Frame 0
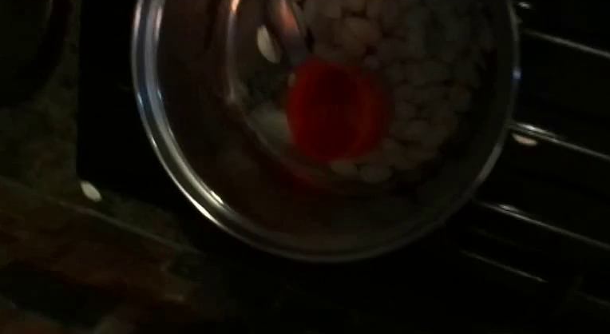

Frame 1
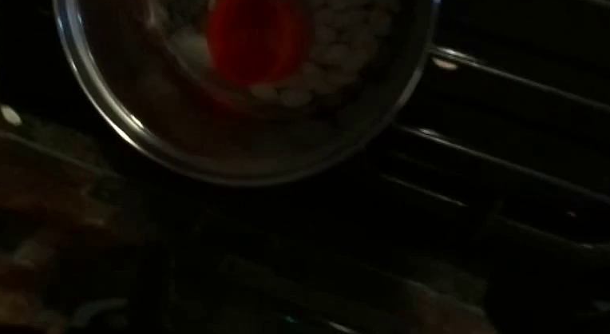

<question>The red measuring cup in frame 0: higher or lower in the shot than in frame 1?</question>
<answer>lower</answer>
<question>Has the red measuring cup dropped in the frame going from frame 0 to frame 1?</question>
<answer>no</answer>
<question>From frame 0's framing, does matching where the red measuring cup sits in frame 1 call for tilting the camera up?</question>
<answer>no</answer>
